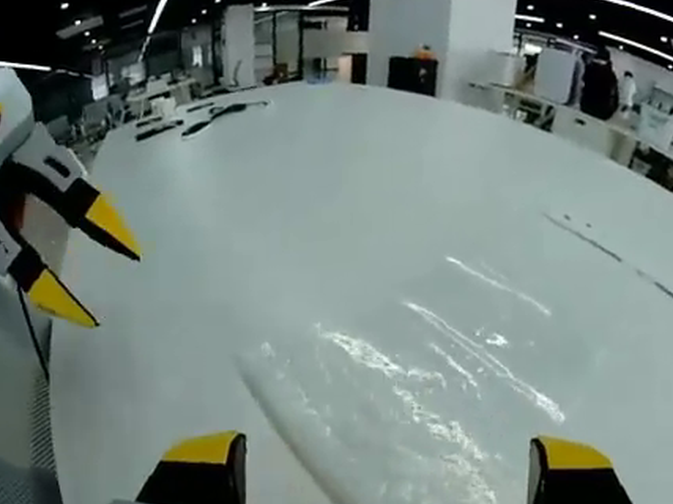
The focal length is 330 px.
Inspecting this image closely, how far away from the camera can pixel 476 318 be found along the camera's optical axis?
24.2 cm

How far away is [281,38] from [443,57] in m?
4.47

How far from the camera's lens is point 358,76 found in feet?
9.86

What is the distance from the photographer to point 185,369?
210 mm

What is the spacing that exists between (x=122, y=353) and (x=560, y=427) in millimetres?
326

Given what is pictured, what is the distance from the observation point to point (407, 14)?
7.143 feet

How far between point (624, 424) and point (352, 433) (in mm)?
196

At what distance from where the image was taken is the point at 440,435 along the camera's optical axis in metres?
0.17

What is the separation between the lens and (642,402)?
0.15 meters

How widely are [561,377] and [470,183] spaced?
0.35m

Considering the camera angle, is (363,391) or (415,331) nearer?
(363,391)

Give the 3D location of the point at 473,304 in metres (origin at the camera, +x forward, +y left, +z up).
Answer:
(0.256, -0.113, -0.043)

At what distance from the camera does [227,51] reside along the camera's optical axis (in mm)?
5017

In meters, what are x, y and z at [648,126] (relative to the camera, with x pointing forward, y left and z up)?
(1.258, -1.867, 0.863)

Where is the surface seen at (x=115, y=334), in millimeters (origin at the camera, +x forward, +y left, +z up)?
(234, 193, -64)

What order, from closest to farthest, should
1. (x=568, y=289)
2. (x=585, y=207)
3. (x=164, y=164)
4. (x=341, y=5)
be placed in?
(x=568, y=289) < (x=585, y=207) < (x=164, y=164) < (x=341, y=5)

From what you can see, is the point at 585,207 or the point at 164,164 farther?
the point at 164,164

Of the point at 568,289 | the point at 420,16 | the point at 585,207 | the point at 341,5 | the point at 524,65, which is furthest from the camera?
the point at 341,5

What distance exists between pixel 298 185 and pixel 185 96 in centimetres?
491.5

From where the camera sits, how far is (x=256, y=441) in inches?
6.57

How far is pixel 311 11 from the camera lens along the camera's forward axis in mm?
5220

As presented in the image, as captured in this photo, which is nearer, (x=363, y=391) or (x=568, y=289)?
(x=363, y=391)

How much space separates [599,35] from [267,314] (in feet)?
22.22
